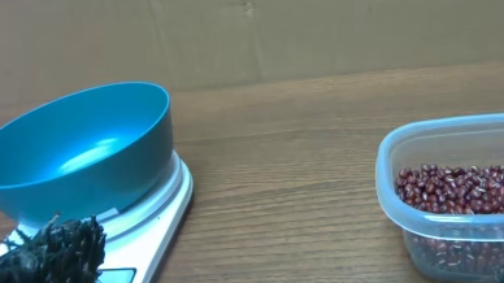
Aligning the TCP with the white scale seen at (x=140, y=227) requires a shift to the left.
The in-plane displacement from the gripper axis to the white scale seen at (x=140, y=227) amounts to 0.143 m left and 0.181 m down.
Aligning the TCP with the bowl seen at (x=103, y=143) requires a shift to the left.
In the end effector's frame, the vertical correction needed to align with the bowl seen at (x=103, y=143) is 0.164 m down.
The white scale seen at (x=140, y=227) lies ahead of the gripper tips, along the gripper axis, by 0.199 m.
